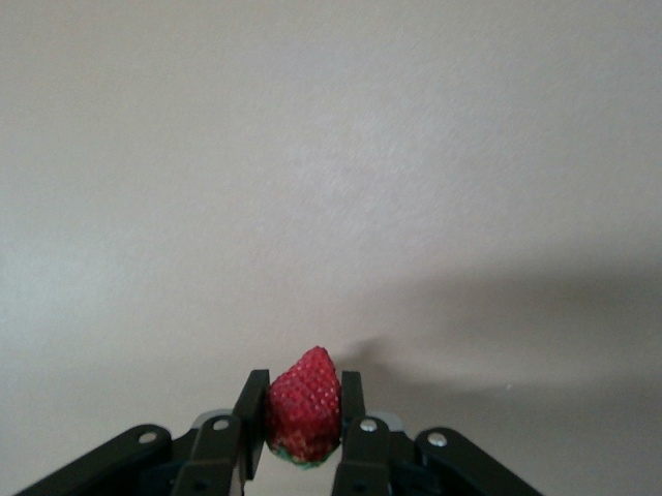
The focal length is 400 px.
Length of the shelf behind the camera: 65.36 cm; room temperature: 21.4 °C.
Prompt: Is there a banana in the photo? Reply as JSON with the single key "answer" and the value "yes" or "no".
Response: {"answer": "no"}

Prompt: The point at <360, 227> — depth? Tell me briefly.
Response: Roughly 177mm from the viewpoint.

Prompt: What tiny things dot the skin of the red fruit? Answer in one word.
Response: Seeds

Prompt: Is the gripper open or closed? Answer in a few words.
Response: Closed around a strawberry

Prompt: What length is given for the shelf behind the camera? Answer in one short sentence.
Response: The shelf behind the camera is 65.36 cm long.

